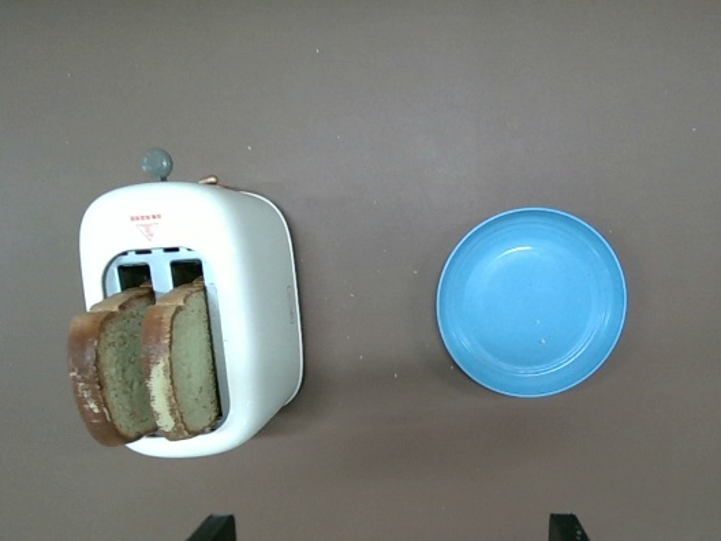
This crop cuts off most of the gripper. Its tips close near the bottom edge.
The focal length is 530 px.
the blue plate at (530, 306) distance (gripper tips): 426 millimetres
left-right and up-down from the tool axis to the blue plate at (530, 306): right by 119 millimetres, up by 47 millimetres
